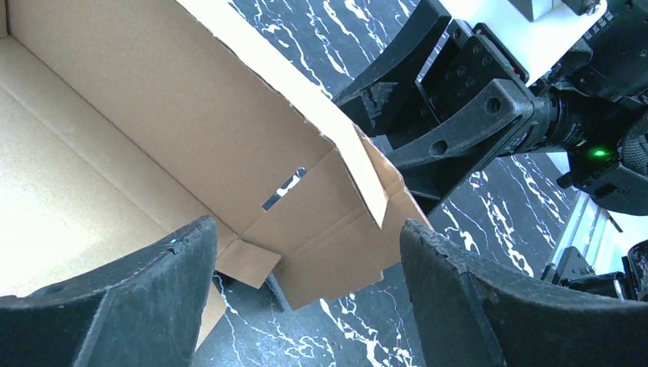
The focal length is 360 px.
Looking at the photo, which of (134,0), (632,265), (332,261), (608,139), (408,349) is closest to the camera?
(134,0)

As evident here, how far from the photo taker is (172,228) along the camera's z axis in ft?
0.74

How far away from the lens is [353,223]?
7.38 inches

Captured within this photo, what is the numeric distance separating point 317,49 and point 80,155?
0.26 meters

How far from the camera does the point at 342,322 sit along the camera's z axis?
0.27 metres

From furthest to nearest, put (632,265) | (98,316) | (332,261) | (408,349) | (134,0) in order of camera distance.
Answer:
(632,265) > (408,349) > (332,261) > (134,0) > (98,316)

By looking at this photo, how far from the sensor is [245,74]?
0.17 m

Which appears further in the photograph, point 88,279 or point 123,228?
point 123,228

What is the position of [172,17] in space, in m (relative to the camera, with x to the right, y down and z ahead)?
(-0.070, -0.076, 0.163)

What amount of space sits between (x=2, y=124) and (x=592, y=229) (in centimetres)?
73.5

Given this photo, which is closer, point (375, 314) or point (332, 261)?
point (332, 261)

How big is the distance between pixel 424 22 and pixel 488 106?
6.9cm

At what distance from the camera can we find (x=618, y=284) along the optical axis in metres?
0.40

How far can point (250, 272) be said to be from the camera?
0.23 meters

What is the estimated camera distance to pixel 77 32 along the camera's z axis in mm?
195

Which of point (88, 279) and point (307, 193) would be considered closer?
point (88, 279)

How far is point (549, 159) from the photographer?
0.61 m

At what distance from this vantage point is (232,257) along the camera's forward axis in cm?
23.4

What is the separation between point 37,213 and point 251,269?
0.402ft

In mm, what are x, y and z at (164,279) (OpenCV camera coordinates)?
(-43, 26, 96)

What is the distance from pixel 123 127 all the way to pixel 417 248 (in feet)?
0.67

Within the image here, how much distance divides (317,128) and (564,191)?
0.60m

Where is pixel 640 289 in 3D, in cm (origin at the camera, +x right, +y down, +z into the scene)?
(31.9, 10.7, 37.0)
